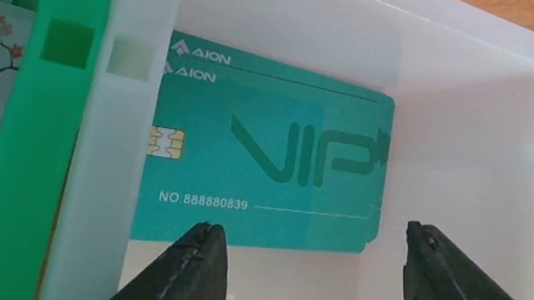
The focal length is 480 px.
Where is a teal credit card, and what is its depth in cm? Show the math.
Location: (269, 149)
Edge pixels: (252, 246), (286, 65)
Size in the image = √((286 - 252)² + (246 - 65)²) = 184 px
True size ≈ 5.9 cm
Distance from the camera = focal length · true size / size in the image = 480 · 5.9 / 184 = 15.4 cm
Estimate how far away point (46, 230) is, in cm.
7.0
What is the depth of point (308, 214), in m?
0.159
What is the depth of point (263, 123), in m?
0.154
